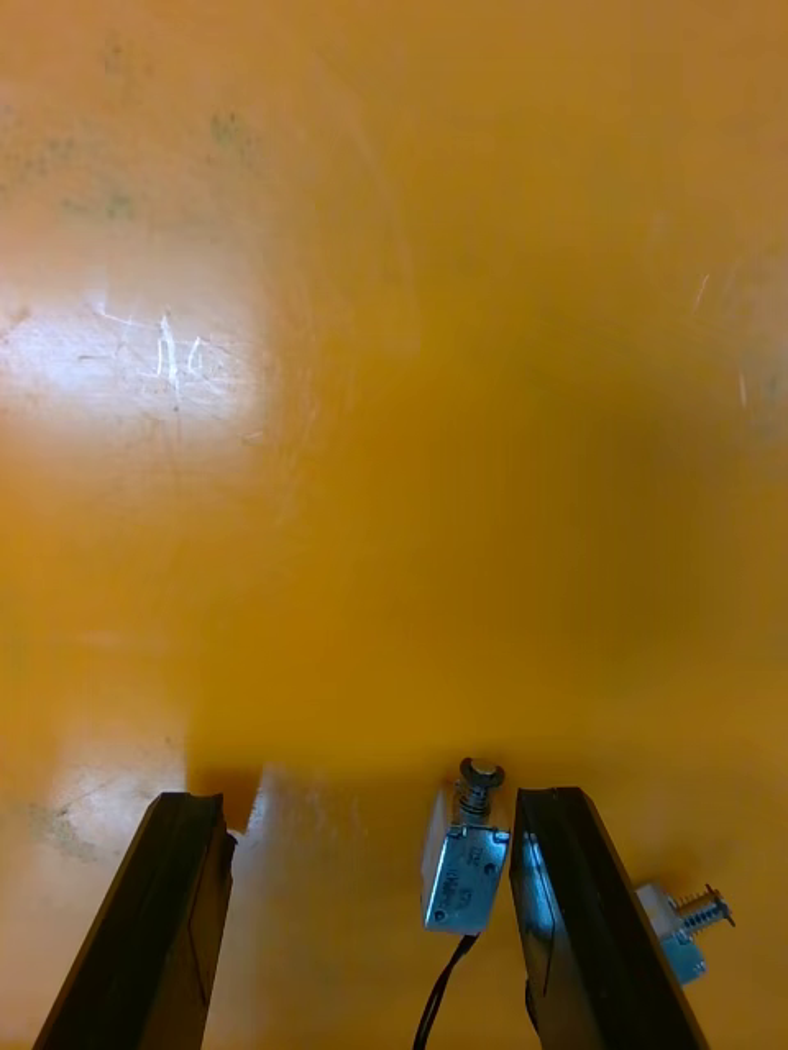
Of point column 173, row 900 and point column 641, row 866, point column 173, row 900 is higher.
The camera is 9.7 cm above the table.
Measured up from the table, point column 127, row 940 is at 3.4 cm.
